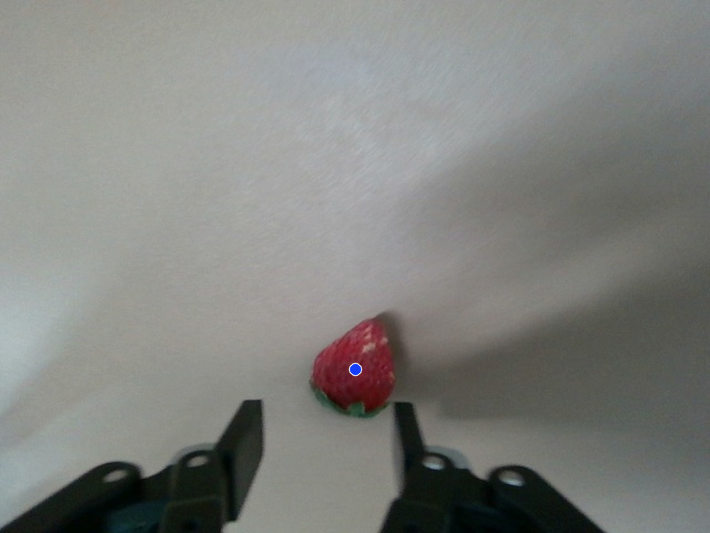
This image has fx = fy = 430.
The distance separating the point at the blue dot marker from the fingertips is 23 mm.
